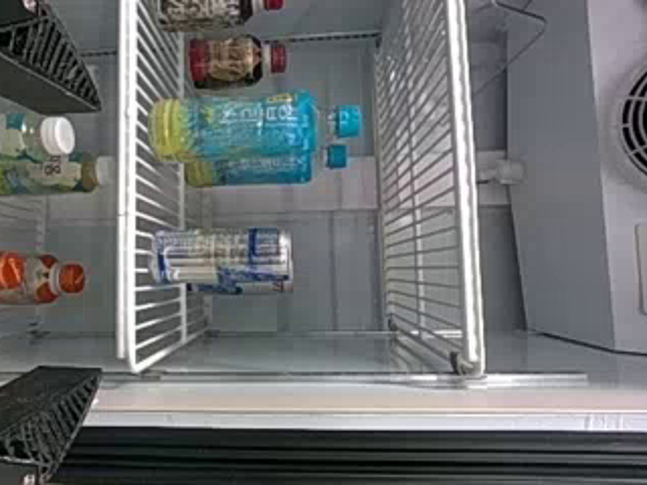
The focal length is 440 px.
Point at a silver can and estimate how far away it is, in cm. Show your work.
Location: (213, 257)
Edge pixels: (148, 259), (292, 259)
Apparent span = 292 - 148 = 144 px
Real span ~ 13.7 cm
Distance from the camera = focal length * real span / apparent span = 440 * 13.7 / 144 = 41.9 cm
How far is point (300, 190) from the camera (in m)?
0.70
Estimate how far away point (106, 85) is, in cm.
71.9
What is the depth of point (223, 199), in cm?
70.9
